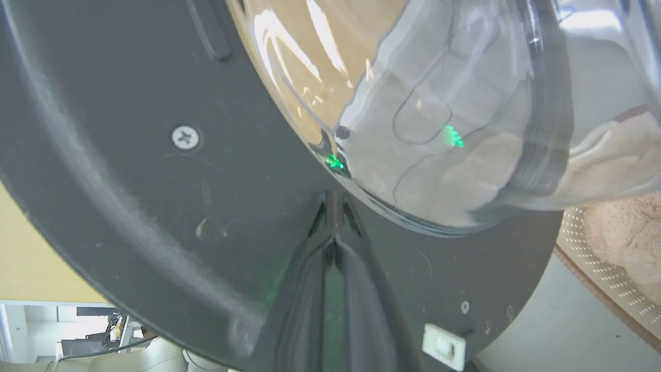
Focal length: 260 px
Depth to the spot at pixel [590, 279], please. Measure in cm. I'd say 29.7 cm.
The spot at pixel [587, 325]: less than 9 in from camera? No.
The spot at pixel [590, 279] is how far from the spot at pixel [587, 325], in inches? roughly 7.4 in
